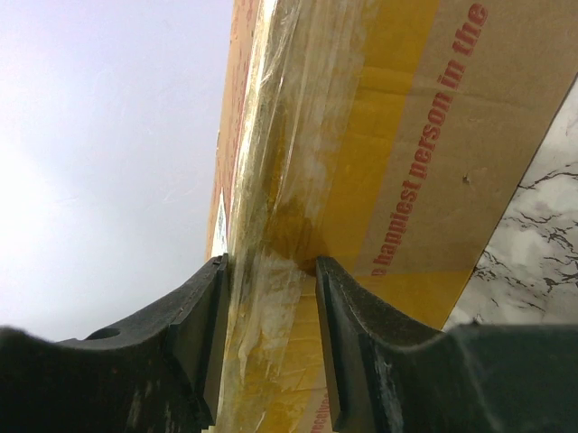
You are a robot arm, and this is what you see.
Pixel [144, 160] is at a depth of 74.8 centimeters.
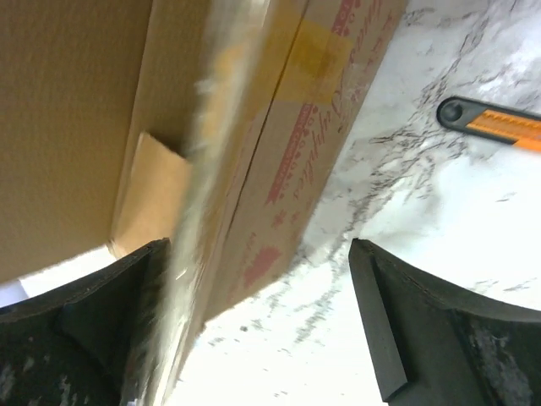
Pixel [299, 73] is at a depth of 18.9 centimeters.
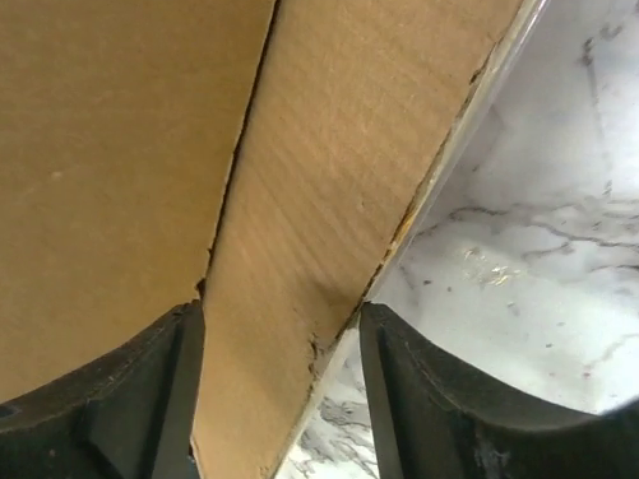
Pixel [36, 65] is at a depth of 12.9 centimeters.
